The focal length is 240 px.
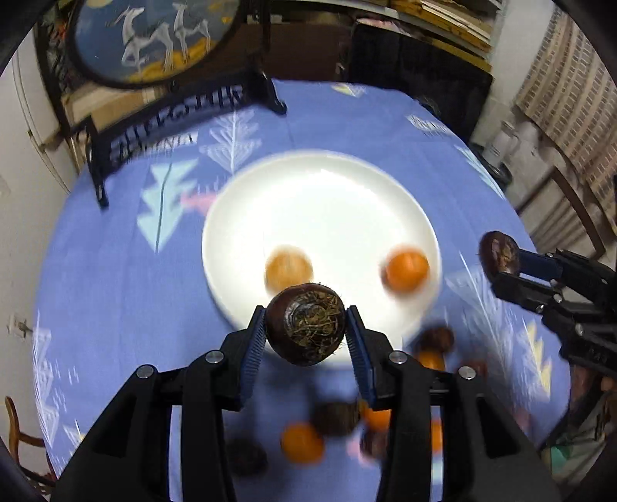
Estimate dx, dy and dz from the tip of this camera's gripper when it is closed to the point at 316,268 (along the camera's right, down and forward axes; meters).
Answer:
(0.011, -0.020, 0.115)

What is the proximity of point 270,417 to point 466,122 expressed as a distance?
186.9cm

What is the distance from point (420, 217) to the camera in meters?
0.266

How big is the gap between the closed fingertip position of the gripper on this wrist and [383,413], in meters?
0.109

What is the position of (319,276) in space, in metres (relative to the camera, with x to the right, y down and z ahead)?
(0.014, 0.023, 0.242)

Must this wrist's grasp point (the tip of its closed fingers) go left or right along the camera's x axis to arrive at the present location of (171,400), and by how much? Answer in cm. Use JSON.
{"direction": "left", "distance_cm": 4.7}

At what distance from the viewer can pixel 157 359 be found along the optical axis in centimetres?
18.4

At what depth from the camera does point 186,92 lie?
12.04 inches

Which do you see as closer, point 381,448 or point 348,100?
point 381,448

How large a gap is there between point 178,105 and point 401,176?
40.6 centimetres

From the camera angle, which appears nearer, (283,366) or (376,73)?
(283,366)

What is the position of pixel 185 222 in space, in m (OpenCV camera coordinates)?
(-0.148, -0.039, 0.266)

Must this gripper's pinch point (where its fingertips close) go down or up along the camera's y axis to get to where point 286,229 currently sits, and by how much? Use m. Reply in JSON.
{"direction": "up", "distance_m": 0.062}

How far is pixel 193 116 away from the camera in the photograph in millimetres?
359

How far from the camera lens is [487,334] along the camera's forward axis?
22.5 centimetres

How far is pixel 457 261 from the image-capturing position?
0.276 m

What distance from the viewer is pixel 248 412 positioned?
17.4cm

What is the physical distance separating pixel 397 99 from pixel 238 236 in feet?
1.959

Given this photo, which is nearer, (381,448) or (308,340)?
(308,340)

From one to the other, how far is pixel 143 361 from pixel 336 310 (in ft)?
0.681

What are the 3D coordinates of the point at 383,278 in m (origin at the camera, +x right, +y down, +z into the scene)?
(0.084, 0.027, 0.246)

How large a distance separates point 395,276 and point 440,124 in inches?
20.44

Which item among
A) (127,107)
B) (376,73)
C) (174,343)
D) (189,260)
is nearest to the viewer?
(174,343)

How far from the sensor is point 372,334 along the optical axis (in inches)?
3.65

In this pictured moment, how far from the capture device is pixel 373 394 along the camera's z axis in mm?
66

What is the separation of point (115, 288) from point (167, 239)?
9.1 cm

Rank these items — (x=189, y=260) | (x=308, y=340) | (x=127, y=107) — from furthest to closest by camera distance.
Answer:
1. (x=127, y=107)
2. (x=189, y=260)
3. (x=308, y=340)
